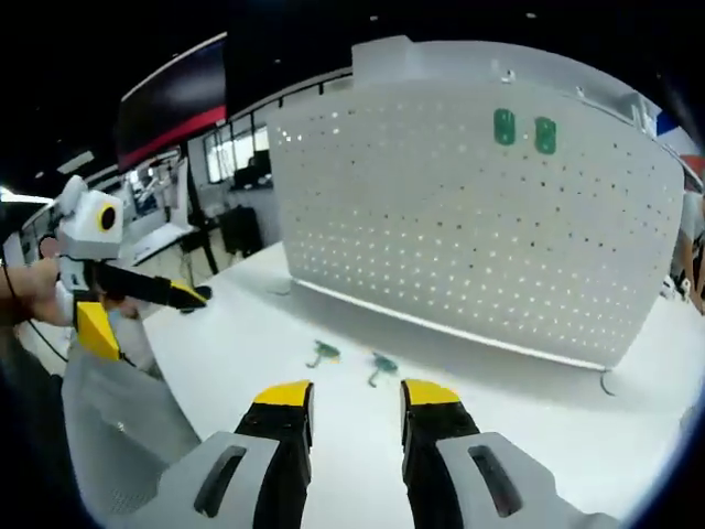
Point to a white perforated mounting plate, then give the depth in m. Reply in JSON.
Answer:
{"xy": [486, 209], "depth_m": 0.248}

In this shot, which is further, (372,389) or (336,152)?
(336,152)

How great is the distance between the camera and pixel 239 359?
1.068 ft

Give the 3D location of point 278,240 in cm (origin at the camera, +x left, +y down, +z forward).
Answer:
(88.1, -35.7, 250.8)

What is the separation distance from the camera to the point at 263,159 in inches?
102.60

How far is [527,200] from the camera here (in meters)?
0.212

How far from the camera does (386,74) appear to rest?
1.981m

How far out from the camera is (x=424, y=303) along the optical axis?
363mm

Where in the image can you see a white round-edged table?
[617, 441]

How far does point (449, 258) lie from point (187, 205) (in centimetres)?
82.2

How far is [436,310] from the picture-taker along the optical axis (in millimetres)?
355

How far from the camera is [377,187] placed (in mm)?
315

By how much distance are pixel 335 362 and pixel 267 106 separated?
5.287 m

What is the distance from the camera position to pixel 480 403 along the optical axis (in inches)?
9.31

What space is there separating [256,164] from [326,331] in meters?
2.936

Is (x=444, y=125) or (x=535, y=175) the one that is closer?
(x=535, y=175)

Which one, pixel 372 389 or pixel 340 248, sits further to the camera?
pixel 340 248

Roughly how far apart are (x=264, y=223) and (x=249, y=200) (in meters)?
0.364

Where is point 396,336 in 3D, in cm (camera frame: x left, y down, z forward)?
(-6.4, 10.3, 36.4)
